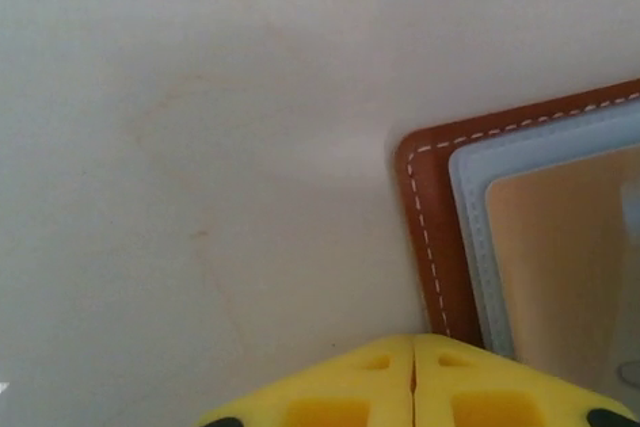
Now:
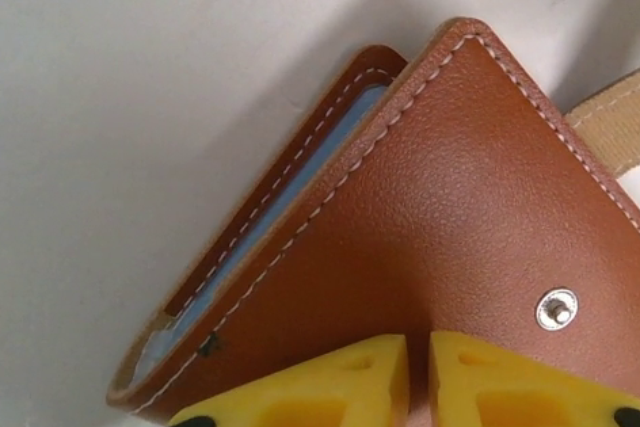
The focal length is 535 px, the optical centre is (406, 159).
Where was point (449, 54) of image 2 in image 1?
moved
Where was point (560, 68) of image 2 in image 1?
out of view
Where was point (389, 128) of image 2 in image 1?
moved
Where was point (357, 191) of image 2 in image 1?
moved
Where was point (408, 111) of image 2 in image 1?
moved
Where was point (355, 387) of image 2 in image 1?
on the gripper
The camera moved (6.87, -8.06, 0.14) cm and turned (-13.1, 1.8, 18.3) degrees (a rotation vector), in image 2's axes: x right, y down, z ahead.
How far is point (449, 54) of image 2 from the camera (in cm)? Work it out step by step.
Same point in image 1: it moved, so can't triangulate
Depth by eye ~ 8.1 cm
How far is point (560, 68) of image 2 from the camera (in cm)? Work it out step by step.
Same point in image 1: out of view, so can't triangulate
Depth by eye ~ 11.0 cm
